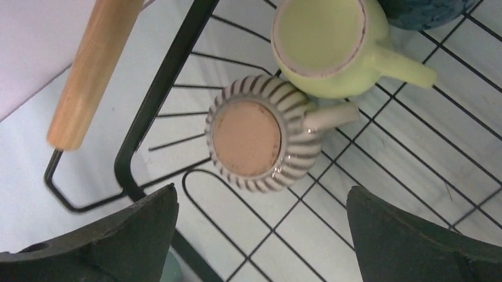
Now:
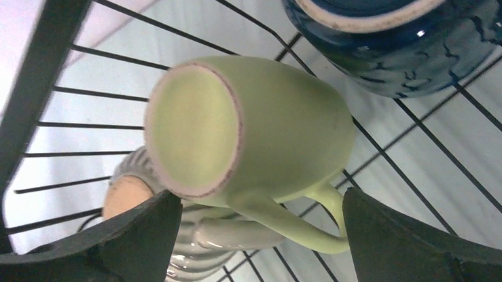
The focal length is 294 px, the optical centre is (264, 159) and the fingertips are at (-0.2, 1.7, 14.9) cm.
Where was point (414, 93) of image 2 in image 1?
[436, 23]
